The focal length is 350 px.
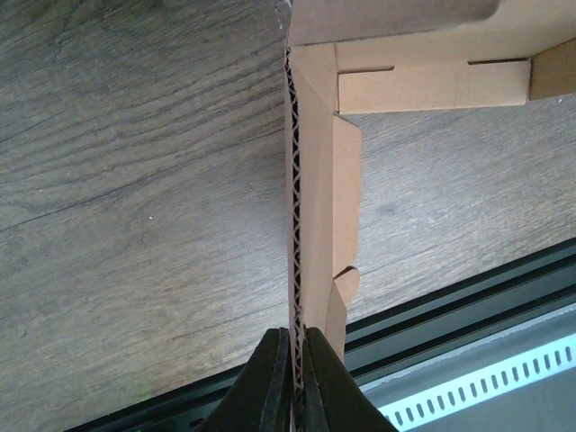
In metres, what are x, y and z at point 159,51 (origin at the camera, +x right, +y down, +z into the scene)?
(-0.094, -0.119, 0.250)

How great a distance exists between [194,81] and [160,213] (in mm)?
104

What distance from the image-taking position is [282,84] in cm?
26.1

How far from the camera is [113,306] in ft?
0.966

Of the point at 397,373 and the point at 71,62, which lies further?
the point at 397,373

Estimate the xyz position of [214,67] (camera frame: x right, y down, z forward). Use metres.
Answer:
(-0.056, -0.110, 0.255)

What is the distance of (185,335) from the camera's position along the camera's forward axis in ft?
1.005

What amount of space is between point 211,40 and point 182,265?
0.174 m

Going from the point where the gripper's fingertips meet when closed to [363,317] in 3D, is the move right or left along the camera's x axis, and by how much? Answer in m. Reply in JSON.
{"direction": "right", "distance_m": 0.064}

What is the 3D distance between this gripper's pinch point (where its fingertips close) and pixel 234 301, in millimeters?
216

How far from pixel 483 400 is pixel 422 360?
0.084 metres

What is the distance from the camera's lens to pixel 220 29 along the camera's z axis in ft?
0.818

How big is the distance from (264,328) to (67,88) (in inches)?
9.51

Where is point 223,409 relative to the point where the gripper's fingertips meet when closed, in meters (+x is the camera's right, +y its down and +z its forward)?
(-0.011, -0.005, -0.040)

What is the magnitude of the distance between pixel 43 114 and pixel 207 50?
0.128 m

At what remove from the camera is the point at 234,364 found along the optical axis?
0.318 metres

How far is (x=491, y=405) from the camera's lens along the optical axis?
350 millimetres

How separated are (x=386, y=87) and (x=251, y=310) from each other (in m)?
0.206

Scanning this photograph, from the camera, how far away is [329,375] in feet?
0.211

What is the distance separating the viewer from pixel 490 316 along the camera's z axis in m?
0.325

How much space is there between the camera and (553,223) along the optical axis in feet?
1.010

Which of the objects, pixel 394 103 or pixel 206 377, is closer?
pixel 394 103

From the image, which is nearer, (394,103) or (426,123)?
(394,103)

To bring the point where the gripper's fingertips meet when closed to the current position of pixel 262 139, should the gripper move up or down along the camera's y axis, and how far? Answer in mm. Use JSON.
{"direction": "up", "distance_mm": 95}

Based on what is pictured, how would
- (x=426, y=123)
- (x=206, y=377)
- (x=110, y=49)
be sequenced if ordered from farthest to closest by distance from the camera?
(x=206, y=377)
(x=426, y=123)
(x=110, y=49)

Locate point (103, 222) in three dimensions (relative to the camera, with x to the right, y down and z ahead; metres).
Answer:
(-0.149, 0.003, 0.276)

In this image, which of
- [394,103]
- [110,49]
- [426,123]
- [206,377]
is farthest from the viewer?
[206,377]
